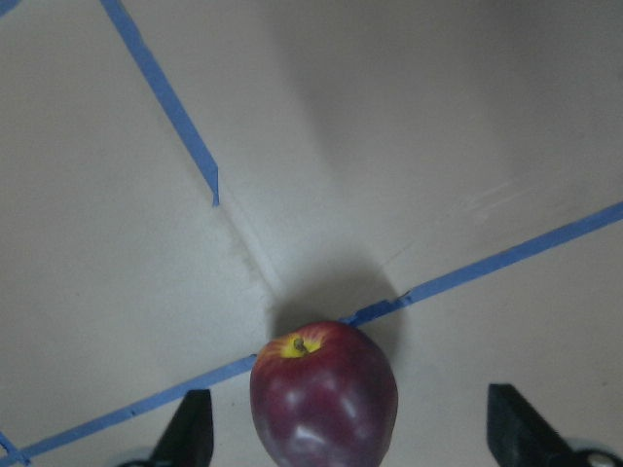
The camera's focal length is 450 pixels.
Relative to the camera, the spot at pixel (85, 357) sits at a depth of 0.277 m.
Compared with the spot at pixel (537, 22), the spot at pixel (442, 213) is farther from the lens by 0.035 m.
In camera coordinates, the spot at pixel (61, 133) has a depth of 0.224 m.
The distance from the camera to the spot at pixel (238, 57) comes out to 0.206 m.
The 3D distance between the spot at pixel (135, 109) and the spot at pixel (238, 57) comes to 0.057 m.
